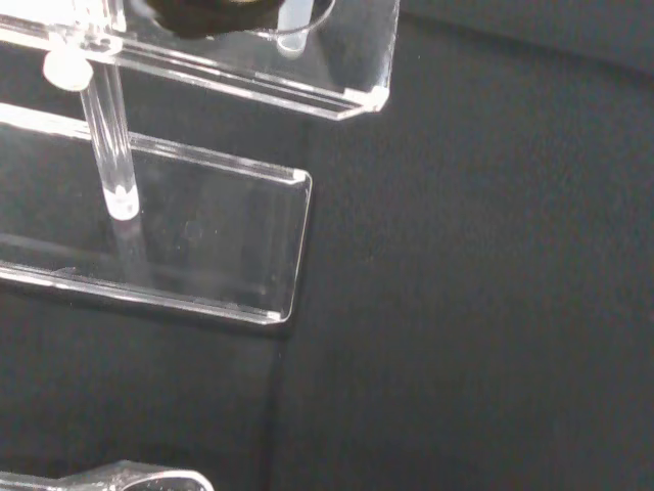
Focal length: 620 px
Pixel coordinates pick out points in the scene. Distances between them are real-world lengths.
[INFO] range the spot at pixel column 607, row 356 to the spot at pixel column 425, row 328: 11.6 centimetres
[INFO] the spot at pixel column 296, row 159 distance from lens: 39.1 centimetres
[INFO] camera range to the spot at pixel column 479, row 292: 38.1 centimetres
[INFO] depth at the spot at pixel column 497, row 167: 42.3 centimetres
[INFO] depth at the spot at pixel column 607, row 356: 38.3 centimetres
[INFO] the spot at pixel column 67, row 113 depth from viewpoint: 36.9 centimetres
[INFO] distance from the spot at pixel column 296, row 159 to the spot at pixel column 118, row 331: 14.9 centimetres
